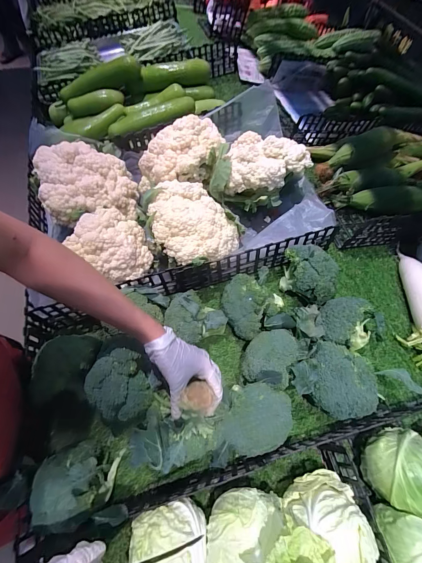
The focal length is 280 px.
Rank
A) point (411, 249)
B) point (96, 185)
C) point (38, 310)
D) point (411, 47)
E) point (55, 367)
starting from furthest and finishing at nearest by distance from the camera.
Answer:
point (411, 47)
point (411, 249)
point (96, 185)
point (38, 310)
point (55, 367)

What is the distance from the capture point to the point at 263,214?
76.0cm

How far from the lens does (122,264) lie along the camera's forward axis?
598 millimetres

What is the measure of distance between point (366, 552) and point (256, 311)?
0.37 m

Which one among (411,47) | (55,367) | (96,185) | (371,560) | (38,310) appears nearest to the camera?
(371,560)

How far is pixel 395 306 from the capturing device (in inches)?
24.49

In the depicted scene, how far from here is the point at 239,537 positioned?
14.93 inches

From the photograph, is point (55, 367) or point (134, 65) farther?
point (134, 65)

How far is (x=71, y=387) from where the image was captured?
0.54 metres

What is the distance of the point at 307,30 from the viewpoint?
3.652 ft

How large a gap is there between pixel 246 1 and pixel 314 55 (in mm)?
675

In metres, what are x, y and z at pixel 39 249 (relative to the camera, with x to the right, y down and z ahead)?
(-0.210, -0.039, 0.347)

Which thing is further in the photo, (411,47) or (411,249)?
(411,47)

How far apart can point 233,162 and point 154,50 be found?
819 millimetres

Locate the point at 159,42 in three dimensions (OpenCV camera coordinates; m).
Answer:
(-0.199, -0.926, 1.099)

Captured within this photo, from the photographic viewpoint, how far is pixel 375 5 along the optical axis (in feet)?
6.46

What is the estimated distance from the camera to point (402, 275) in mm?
639

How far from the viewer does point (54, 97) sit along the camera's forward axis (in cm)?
100.5

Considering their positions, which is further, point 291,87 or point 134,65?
point 291,87

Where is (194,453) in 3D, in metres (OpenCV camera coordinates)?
(-0.024, 0.254, 0.418)

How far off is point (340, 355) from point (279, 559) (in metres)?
0.29

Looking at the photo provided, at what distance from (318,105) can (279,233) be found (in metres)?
0.70

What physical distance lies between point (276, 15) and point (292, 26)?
0.254 feet
